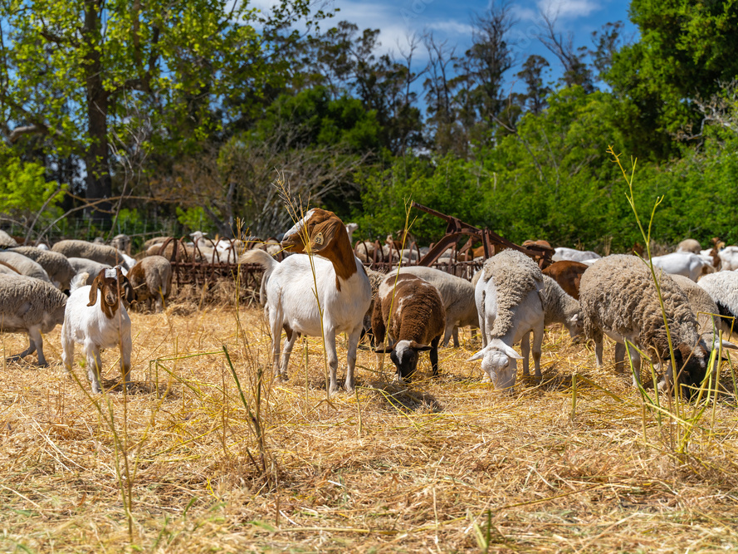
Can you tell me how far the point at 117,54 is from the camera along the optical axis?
22.3 meters

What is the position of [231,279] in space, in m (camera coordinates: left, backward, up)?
(2.57, -11.16, -0.05)

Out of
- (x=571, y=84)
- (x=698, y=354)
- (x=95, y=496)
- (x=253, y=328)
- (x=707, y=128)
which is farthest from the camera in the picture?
(x=571, y=84)

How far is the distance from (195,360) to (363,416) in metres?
2.93

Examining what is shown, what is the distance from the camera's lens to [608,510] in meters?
3.05

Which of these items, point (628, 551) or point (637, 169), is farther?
point (637, 169)

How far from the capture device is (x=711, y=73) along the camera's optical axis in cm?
2512

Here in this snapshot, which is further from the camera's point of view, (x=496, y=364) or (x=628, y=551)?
(x=496, y=364)

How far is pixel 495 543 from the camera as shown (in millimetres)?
2696

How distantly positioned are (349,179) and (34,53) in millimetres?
13021

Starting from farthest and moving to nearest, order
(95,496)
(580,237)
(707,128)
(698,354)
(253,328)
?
(707,128), (580,237), (253,328), (698,354), (95,496)

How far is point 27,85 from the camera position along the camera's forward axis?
2232 cm

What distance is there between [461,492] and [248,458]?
124cm

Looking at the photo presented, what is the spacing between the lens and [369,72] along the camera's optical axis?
3641 cm

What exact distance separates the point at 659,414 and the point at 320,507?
2.18 metres

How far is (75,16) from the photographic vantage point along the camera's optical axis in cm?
2217

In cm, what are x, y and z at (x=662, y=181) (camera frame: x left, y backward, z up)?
(-938, -1929, 306)

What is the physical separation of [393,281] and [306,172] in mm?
14616

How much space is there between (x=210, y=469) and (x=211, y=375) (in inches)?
103

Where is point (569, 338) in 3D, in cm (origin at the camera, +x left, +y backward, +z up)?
(-282, -844, -86)

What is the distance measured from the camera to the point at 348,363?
17.4 ft

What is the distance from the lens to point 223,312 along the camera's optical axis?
10.5 metres

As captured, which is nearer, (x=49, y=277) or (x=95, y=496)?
(x=95, y=496)
